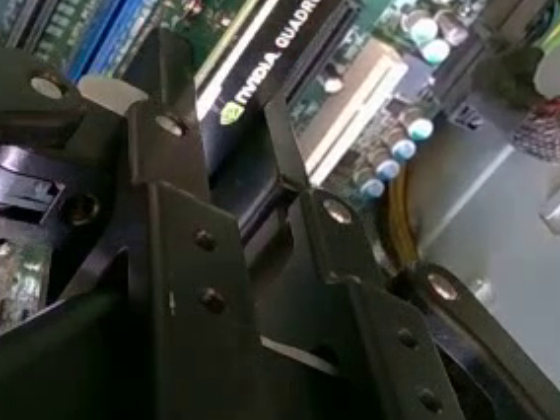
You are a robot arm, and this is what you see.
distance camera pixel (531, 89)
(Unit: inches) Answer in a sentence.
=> Seen from the camera, pixel (531, 89) lies at a depth of 7.8 in.
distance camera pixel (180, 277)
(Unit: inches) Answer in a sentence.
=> Seen from the camera, pixel (180, 277) lies at a depth of 3.3 in.
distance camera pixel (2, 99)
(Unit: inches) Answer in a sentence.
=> Seen from the camera, pixel (2, 99) lies at a depth of 3.8 in.
